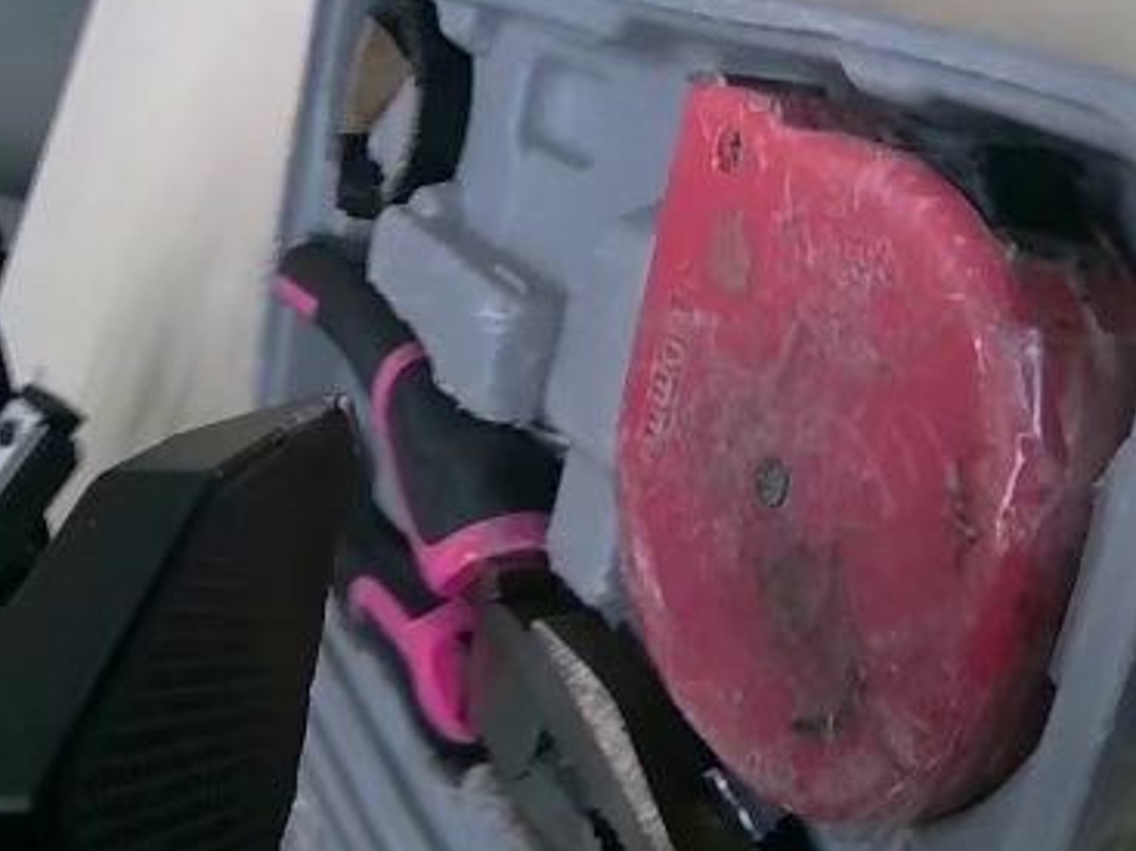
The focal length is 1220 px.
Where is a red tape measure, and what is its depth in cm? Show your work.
Pixel: (865, 465)
Opposite edges: (784, 808), (930, 168)
Span in the image = √((930 - 784)² + (808 - 168)²) = 656 px
Real span ≈ 5.2 cm
Depth = focal length · real span / span in the image = 1220 · 5.2 / 656 = 9.7 cm
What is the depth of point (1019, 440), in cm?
8.3
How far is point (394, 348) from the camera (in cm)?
17.8
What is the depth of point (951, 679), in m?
0.08
